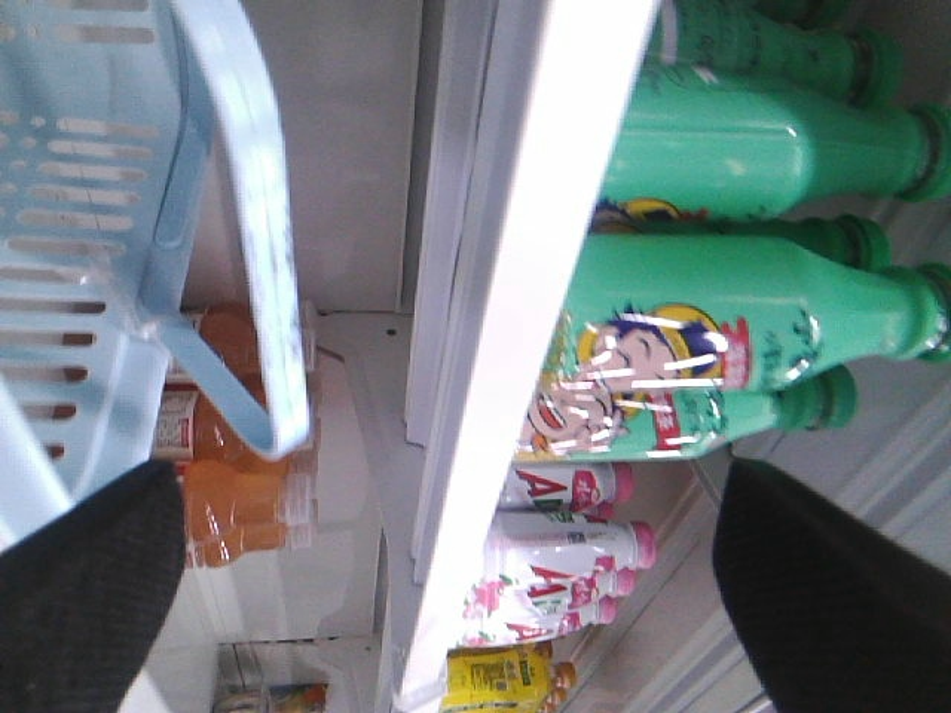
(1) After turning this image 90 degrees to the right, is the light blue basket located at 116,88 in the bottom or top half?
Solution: Top.
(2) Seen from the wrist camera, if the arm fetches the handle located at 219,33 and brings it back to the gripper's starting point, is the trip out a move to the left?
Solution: Yes.
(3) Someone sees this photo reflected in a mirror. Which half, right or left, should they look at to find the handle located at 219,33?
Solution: Right.
